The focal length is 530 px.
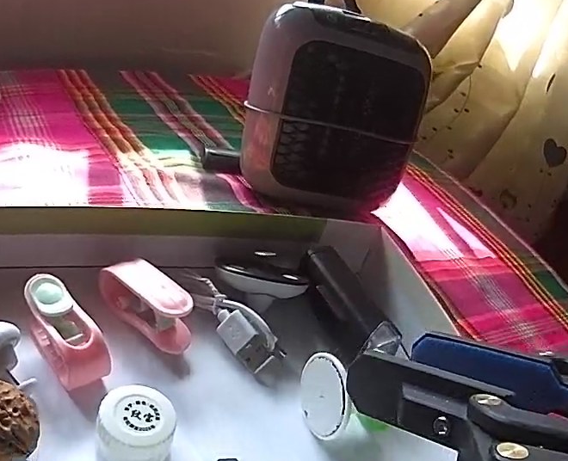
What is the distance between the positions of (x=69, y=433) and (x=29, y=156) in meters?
0.215

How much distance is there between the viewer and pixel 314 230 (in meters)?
0.283

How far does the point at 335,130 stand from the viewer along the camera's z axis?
33.2 cm

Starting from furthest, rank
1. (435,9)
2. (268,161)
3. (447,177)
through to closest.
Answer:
(435,9), (447,177), (268,161)

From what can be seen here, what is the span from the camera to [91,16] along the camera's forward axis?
513 millimetres

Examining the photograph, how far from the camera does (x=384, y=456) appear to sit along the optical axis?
0.210m

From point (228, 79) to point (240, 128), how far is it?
0.154 meters

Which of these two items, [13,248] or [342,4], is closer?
[13,248]

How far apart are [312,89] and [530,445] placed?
0.833 feet

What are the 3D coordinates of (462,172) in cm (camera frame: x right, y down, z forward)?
(29.1, -10.1, 82.4)

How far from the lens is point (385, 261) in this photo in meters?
0.293

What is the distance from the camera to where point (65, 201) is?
28.8cm

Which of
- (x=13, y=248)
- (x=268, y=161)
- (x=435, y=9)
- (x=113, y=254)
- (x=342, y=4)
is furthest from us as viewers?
(x=435, y=9)

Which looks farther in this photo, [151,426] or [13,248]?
[13,248]

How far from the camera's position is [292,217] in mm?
274

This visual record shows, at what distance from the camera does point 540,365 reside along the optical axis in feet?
0.498

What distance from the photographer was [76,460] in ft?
0.524

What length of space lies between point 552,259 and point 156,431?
41.16 inches

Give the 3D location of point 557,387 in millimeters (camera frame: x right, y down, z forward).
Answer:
(89, 42, 146)

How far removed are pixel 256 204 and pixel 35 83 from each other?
253 millimetres

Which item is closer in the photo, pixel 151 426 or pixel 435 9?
pixel 151 426

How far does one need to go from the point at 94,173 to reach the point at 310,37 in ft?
0.526

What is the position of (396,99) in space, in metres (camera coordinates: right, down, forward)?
(0.076, -0.085, 0.334)
